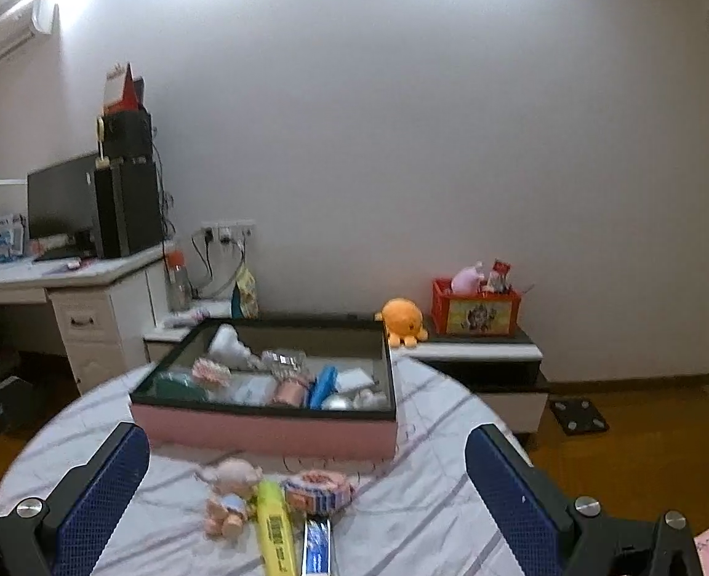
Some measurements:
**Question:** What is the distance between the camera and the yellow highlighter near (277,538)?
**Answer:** The z-distance from the camera to the yellow highlighter near (277,538) is 23 cm.

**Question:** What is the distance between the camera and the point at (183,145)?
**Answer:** The z-distance from the camera to the point at (183,145) is 142 cm.

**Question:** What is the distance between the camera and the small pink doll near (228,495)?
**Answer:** The z-distance from the camera to the small pink doll near (228,495) is 26 cm.

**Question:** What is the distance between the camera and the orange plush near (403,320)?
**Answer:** The z-distance from the camera to the orange plush near (403,320) is 128 cm.

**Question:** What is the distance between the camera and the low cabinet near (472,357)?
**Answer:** The z-distance from the camera to the low cabinet near (472,357) is 122 cm.

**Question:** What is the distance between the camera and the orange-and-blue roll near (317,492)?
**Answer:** The z-distance from the camera to the orange-and-blue roll near (317,492) is 26 cm.

